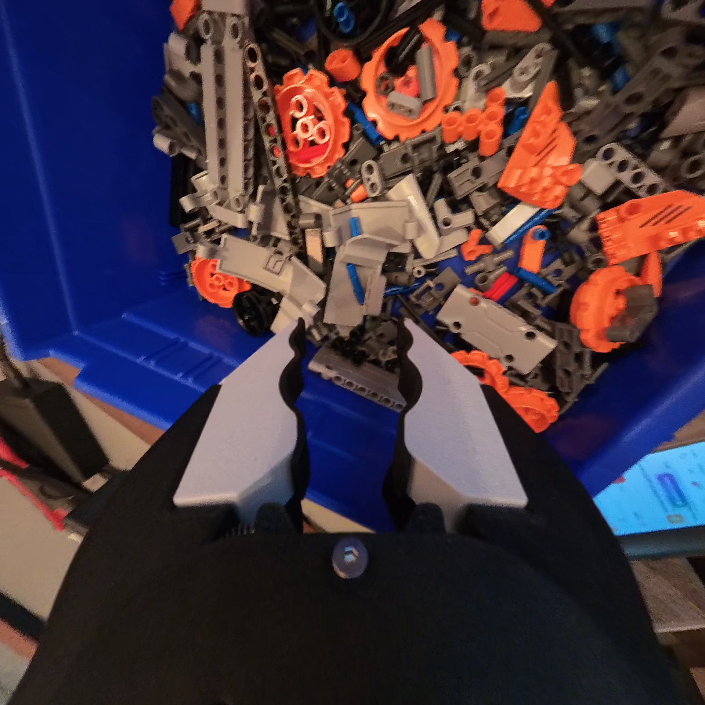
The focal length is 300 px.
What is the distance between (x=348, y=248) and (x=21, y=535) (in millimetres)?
835

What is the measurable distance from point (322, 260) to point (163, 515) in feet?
0.438

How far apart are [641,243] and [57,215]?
0.262 meters

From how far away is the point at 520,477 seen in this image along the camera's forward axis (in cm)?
6.5

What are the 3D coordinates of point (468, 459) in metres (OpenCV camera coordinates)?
(0.027, 0.025, 0.069)

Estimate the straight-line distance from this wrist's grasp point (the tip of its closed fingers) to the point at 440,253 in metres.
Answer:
0.060

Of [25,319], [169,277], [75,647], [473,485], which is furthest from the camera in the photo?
[169,277]

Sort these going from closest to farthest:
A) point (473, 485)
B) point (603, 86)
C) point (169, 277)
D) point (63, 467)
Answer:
point (473, 485), point (603, 86), point (169, 277), point (63, 467)

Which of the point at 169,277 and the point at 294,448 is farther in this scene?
the point at 169,277

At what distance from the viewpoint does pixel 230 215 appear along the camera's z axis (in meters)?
0.160

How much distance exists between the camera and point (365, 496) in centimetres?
13.2

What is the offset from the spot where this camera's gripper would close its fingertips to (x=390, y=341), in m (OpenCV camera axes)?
(0.024, 0.008, 0.038)

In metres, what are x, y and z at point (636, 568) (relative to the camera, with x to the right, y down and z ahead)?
(1.071, 0.812, 1.114)

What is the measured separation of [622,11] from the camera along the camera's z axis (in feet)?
0.317

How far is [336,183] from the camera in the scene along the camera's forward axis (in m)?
0.147

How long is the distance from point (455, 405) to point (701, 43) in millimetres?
145

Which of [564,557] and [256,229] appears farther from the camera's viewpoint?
[256,229]

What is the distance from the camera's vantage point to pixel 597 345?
139 mm

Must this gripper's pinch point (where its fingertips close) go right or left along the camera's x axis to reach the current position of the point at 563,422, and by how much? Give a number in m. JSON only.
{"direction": "right", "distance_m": 0.122}

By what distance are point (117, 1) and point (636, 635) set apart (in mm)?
244

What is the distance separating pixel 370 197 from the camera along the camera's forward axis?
0.157m

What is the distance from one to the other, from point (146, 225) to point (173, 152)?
0.148 feet

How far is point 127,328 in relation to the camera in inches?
6.89

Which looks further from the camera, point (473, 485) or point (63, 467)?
point (63, 467)

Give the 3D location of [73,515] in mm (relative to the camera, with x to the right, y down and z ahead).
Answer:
(-249, 146, 264)

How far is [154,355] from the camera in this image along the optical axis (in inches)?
6.43

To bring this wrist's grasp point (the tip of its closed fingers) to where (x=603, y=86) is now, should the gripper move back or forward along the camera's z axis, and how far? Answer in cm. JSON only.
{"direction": "back", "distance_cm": 3.9}
